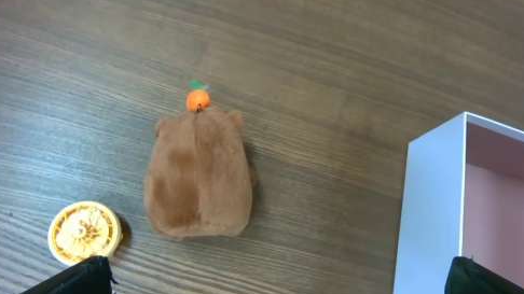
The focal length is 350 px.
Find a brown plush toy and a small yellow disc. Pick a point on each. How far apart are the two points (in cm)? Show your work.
Brown plush toy: pixel (200, 176), depth ≈ 25.3 cm
Small yellow disc: pixel (85, 233), depth ≈ 27.4 cm
Gap in the image plane ≈ 10.6 cm
Depth gap = 27.4 − 25.3 = 2.1 cm
Distance = √(gap in the image plane² + depth gap²) = √(10.6² + 2.1²) = 10.8 cm
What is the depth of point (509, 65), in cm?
47.6
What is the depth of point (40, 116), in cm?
31.4
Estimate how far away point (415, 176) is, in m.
0.360
